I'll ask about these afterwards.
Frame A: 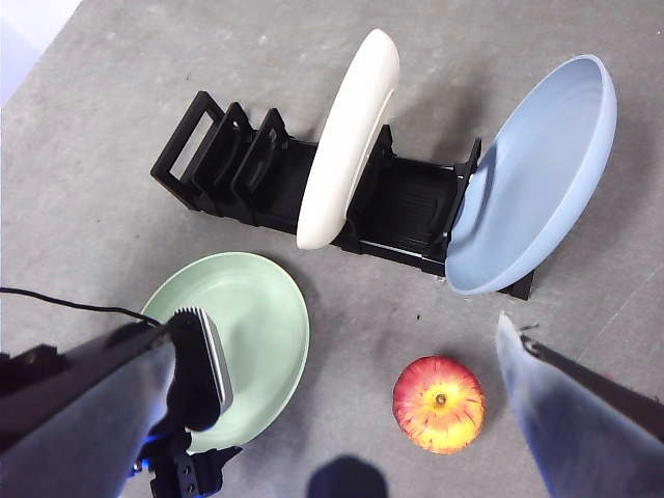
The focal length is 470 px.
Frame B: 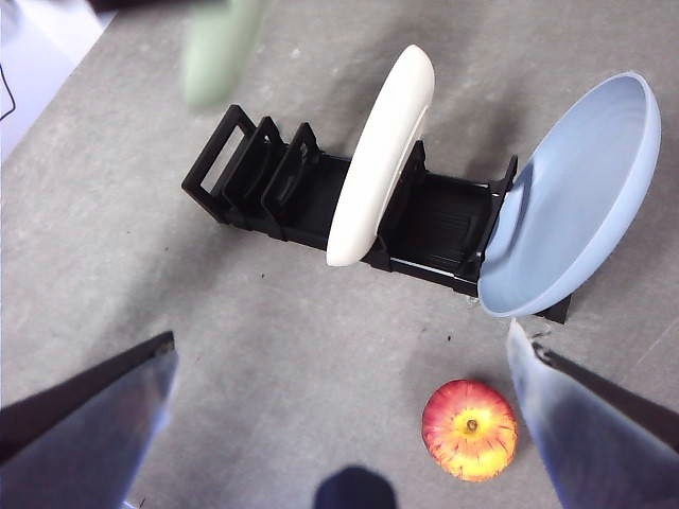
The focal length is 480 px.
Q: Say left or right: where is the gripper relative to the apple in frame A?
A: left
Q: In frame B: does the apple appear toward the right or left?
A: right
